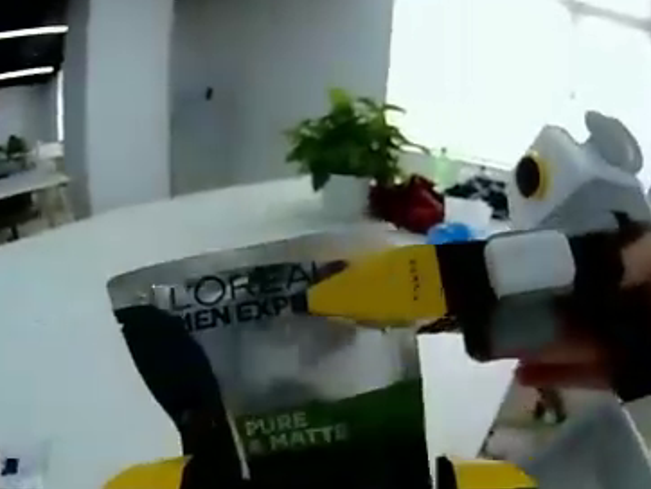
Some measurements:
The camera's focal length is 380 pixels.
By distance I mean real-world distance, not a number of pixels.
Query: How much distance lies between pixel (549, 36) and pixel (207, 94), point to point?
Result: The distance is about 271.5 cm.
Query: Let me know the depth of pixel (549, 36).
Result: About 170.9 cm from the camera.
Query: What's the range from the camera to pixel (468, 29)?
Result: Close to 197.6 cm.
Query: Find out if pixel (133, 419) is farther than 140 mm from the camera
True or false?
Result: True.
